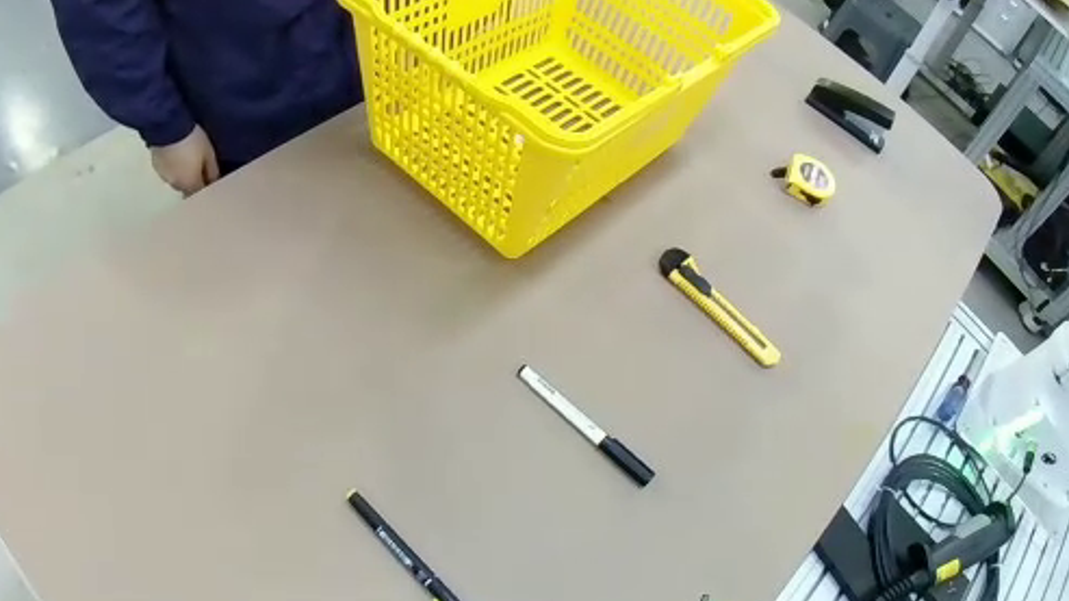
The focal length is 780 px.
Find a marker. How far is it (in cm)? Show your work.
Pixel: (601, 439)
Opposite edges: (520, 368), (649, 480)
Span in the image = sqrt((649 - 520)^2 + (480 - 368)^2) = 171 px
True span ≈ 13.7 cm
Depth = focal length * true span / span in the image = 780 * 13.7 / 171 = 62.5 cm
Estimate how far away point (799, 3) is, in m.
2.724
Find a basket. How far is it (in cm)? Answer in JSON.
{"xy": [547, 44], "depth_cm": 81.6}
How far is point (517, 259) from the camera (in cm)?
68.8
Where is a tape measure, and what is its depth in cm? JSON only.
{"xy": [807, 178], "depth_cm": 78.0}
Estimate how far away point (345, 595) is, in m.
0.534
